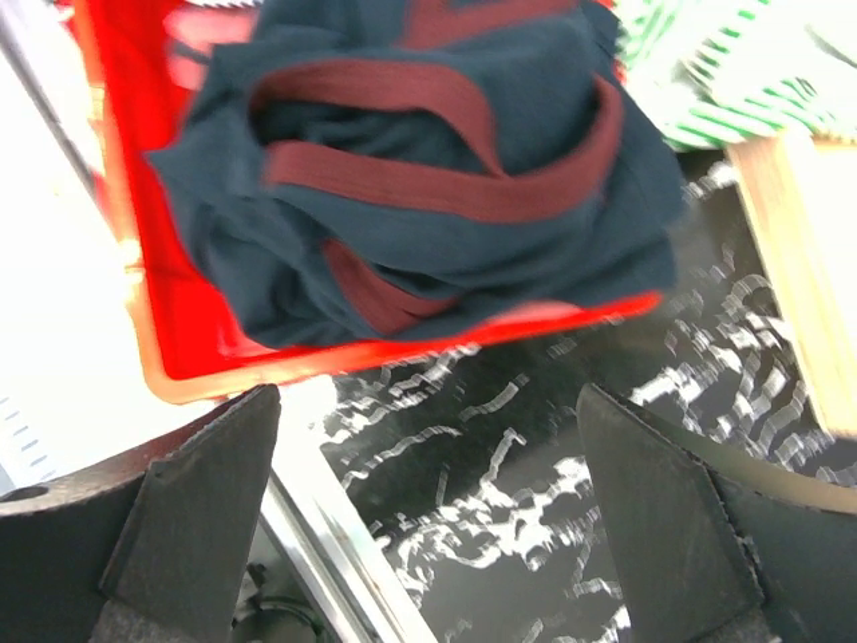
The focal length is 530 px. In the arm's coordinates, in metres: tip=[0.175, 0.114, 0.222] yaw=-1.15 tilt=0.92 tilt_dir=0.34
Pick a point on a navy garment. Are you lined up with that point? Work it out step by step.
Navy garment: at (388, 168)
Spot straight below the gripper: (400, 370)
Gap right in the picture ≈ -0.010 m
Gap up in the picture ≈ 0.081 m
Picture right, in the arm's axes = (cos(yaw), sin(yaw)) = (cos(-1.15), sin(-1.15)) = (0.408, -0.913)
Picture up, in the arm's axes = (-sin(yaw), cos(yaw)) = (0.913, 0.408)
Move = gap right * picture right + gap up * picture up = -0.010 * (0.408, -0.913) + 0.081 * (0.913, 0.408) = (0.070, 0.042) m
Goal = tip + move = (0.175, 0.114) + (0.070, 0.042) = (0.245, 0.156) m
Distance to move = sqrt(0.070^2 + 0.042^2) = 0.082 m
Lined up (within 0.02 m)? 0.082 >= 0.02, so no
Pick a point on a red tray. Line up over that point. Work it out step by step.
Red tray: at (197, 355)
Spot straight below the gripper: (400, 370)
Gap right in the picture ≈ -0.121 m
Gap up in the picture ≈ 0.011 m
Picture right, in the arm's axes = (cos(yaw), sin(yaw)) = (cos(-1.15), sin(-1.15)) = (0.408, -0.913)
Picture up, in the arm's axes = (-sin(yaw), cos(yaw)) = (0.913, 0.408)
Move = gap right * picture right + gap up * picture up = -0.121 * (0.408, -0.913) + 0.011 * (0.913, 0.408) = (-0.039, 0.115) m
Goal = tip + move = (0.175, 0.114) + (-0.039, 0.115) = (0.136, 0.229) m
Distance to move = sqrt((-0.039)^2 + 0.115^2) = 0.121 m
Lined up to begin with (within 0.02 m)? 0.121 >= 0.02, so no
